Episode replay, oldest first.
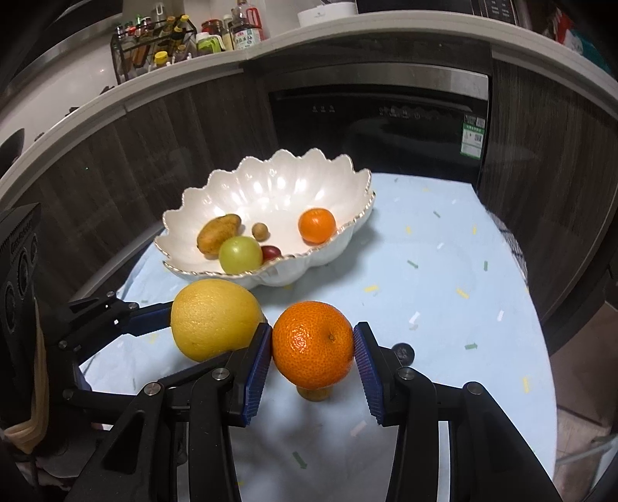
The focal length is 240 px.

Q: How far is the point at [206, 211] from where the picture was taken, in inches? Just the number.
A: 13.4
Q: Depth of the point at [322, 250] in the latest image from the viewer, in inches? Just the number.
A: 8.0
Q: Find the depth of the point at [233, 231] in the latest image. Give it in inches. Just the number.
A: 11.7
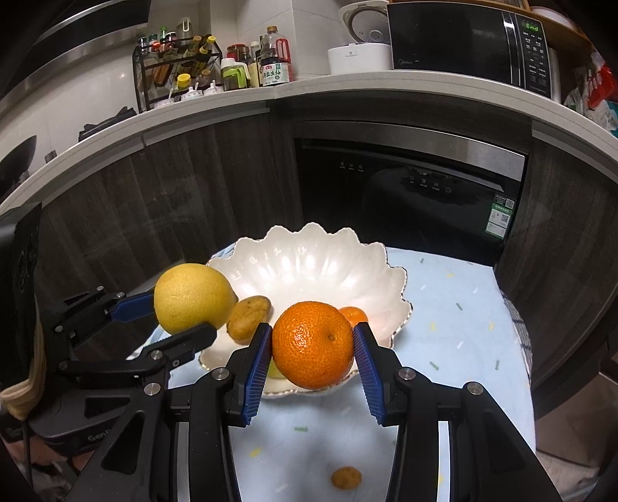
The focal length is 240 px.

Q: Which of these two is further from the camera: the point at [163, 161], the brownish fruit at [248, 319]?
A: point at [163, 161]
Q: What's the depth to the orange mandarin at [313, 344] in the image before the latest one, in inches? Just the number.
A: 4.1
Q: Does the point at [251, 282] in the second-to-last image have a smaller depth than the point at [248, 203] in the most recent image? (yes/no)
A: Yes.
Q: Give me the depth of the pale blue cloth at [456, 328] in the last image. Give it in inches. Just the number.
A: 10.9
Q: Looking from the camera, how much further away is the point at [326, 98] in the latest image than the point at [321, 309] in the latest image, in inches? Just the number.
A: 13.7
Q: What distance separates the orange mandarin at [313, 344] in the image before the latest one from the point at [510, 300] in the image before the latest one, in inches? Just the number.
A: 8.7
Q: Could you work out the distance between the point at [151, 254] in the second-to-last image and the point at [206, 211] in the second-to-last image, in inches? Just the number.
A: 4.7
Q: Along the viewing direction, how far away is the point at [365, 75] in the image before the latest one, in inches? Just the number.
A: 14.6
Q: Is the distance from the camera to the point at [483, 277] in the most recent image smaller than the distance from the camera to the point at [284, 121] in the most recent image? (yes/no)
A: Yes.
